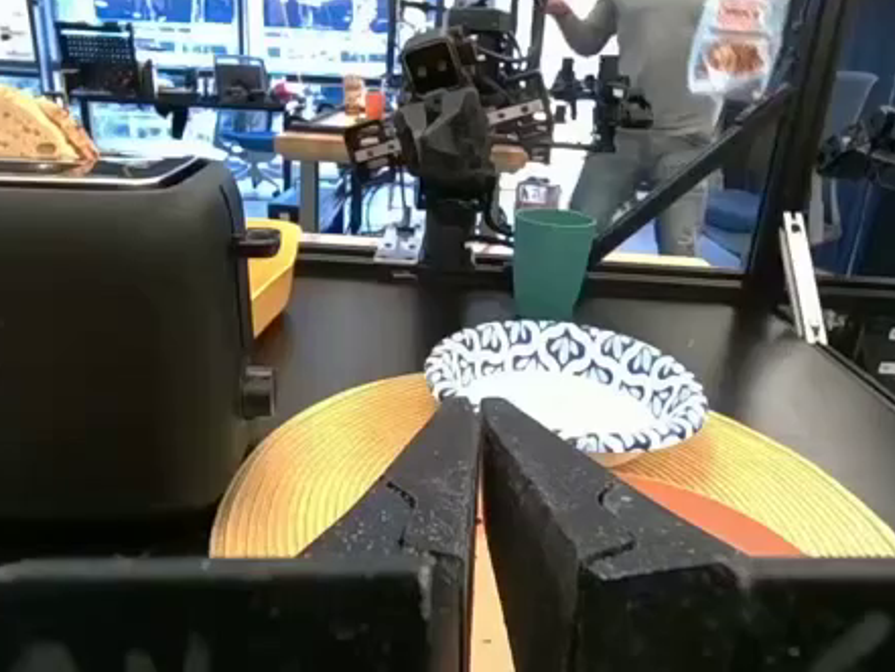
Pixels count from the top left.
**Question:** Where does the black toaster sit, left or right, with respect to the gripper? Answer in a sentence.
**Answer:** For the black toaster, it's left.

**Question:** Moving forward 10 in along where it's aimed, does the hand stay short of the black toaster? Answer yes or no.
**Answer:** no

